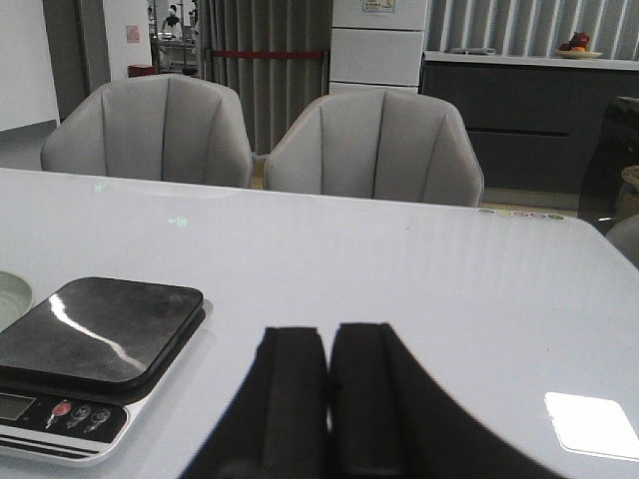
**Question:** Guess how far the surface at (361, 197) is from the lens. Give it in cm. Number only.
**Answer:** 116.7

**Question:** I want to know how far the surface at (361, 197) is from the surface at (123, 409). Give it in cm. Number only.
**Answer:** 88.5

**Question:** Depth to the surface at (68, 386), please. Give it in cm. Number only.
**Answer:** 35.2

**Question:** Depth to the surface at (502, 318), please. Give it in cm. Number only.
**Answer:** 51.7

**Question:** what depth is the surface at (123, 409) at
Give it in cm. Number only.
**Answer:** 33.8

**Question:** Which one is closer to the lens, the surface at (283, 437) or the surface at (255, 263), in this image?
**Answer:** surface at (283, 437)

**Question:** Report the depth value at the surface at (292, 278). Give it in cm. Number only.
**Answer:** 58.3

